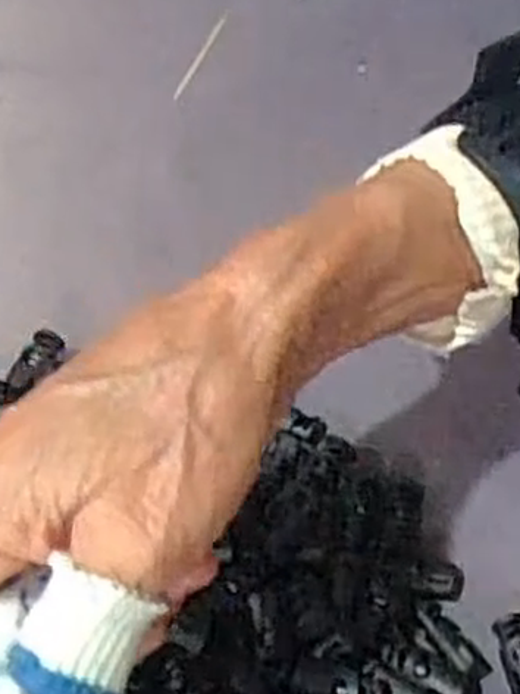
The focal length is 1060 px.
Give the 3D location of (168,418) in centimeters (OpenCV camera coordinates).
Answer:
(-2.0, 1.5, 23.0)

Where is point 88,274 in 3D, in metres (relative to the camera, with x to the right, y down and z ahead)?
(-0.073, -0.032, 0.455)

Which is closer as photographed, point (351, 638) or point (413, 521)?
point (351, 638)

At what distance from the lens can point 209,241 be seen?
0.47 metres

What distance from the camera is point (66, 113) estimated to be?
0.51 meters

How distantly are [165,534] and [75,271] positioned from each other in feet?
0.82

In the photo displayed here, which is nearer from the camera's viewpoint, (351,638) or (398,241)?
(398,241)

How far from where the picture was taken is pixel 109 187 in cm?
48.2

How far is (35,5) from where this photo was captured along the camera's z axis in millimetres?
534

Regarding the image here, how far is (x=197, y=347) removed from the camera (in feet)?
0.78

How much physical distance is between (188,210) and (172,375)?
0.25m

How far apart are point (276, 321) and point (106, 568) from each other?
6.7 centimetres

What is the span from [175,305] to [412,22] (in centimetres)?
33.9

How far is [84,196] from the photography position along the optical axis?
0.48 meters

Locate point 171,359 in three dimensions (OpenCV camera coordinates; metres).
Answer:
(-0.020, 0.003, 0.236)

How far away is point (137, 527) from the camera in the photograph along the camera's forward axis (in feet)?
0.73

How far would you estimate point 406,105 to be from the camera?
0.51 metres

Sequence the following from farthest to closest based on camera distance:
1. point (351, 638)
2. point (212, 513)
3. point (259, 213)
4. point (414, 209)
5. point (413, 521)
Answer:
point (259, 213) → point (413, 521) → point (351, 638) → point (414, 209) → point (212, 513)

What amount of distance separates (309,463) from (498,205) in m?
0.14

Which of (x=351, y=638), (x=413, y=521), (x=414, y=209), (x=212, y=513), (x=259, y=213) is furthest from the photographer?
(x=259, y=213)

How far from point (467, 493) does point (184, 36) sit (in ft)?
0.92

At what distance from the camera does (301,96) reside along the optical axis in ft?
1.66

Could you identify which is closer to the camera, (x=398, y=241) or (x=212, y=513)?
(x=212, y=513)
